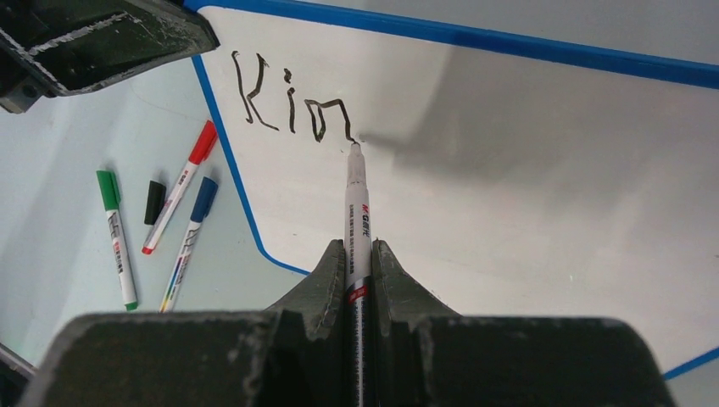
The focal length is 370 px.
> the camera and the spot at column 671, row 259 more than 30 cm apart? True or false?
false
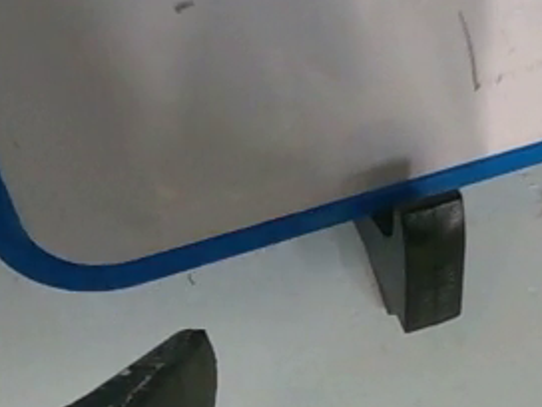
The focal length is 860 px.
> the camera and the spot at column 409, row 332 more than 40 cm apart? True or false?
false
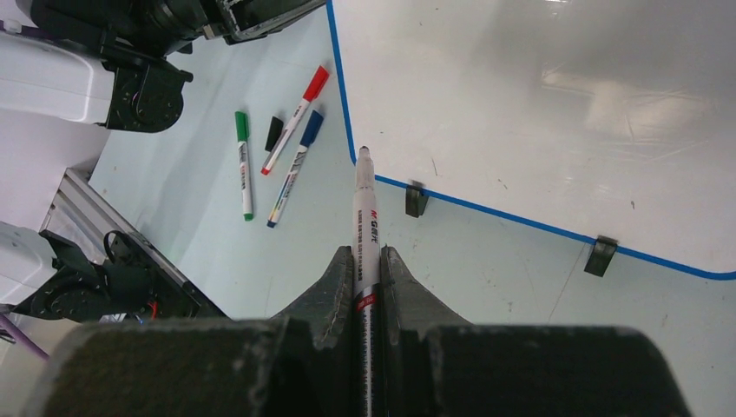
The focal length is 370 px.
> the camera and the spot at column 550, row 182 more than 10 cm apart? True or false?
true
